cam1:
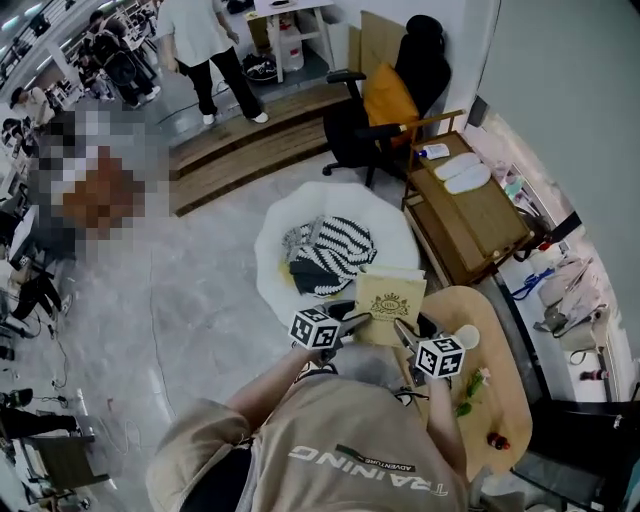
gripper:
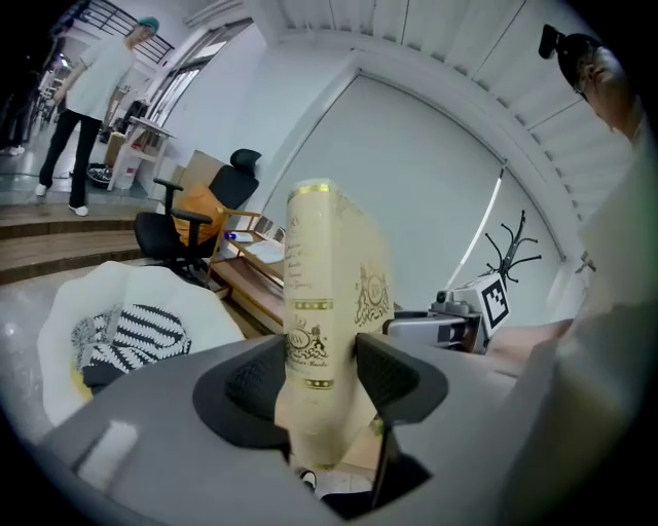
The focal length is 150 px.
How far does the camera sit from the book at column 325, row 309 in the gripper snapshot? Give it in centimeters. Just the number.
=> 8.8
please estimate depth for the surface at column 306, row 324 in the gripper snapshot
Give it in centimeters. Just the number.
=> 8.8
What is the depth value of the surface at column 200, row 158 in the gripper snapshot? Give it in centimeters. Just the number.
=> 114.7
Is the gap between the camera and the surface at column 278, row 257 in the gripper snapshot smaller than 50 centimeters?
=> No.
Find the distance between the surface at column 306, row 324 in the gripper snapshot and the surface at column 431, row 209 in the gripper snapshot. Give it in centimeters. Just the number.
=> 142.2
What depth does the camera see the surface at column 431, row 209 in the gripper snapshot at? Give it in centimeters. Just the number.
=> 109.5
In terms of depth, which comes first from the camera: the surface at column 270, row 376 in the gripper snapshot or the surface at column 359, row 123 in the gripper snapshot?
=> surface at column 270, row 376 in the gripper snapshot
